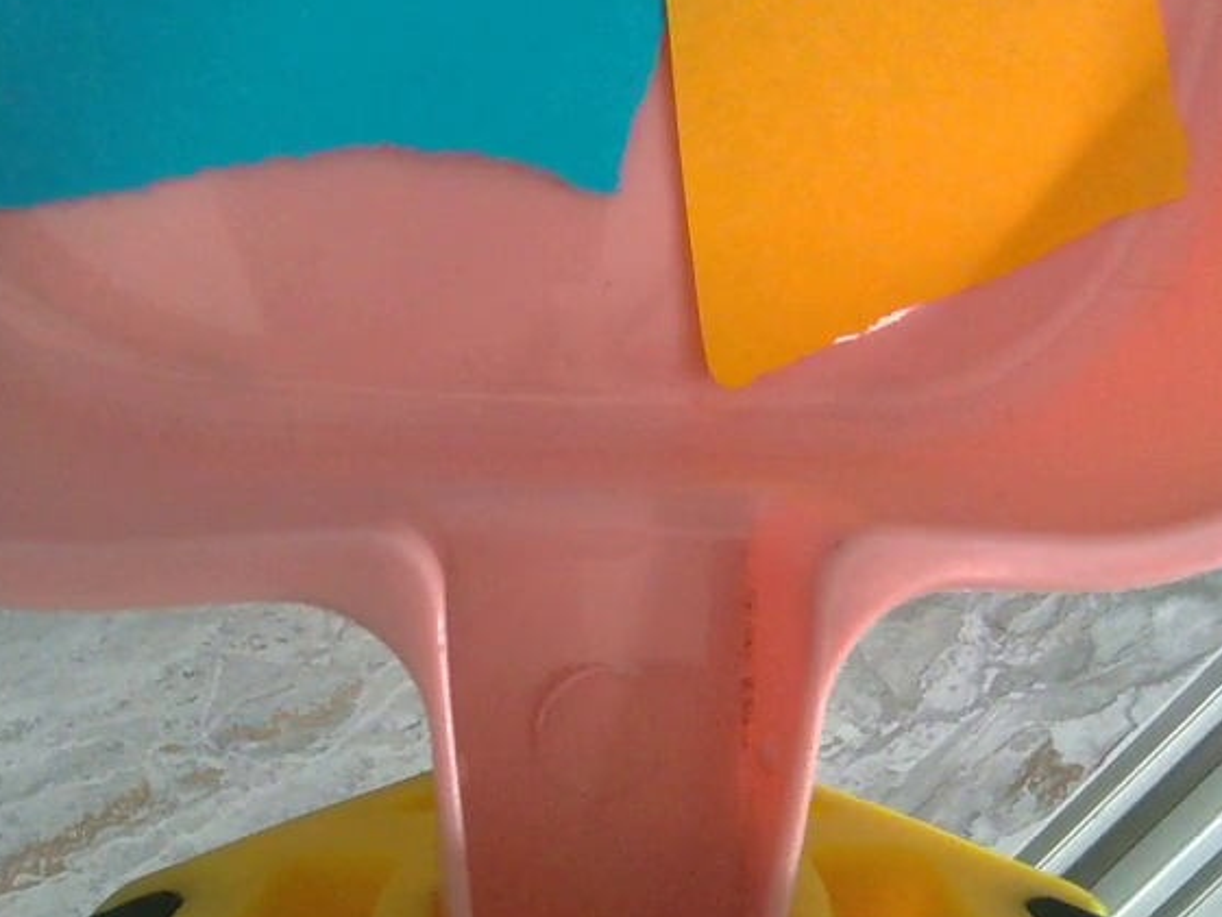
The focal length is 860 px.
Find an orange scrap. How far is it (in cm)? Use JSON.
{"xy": [905, 142], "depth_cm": 8.0}
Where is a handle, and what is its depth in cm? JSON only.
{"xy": [621, 748], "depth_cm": 6.1}
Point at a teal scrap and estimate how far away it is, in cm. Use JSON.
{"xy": [273, 75], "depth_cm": 7.6}
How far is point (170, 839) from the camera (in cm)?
19.8
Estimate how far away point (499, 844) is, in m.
0.062
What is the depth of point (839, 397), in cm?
8.3
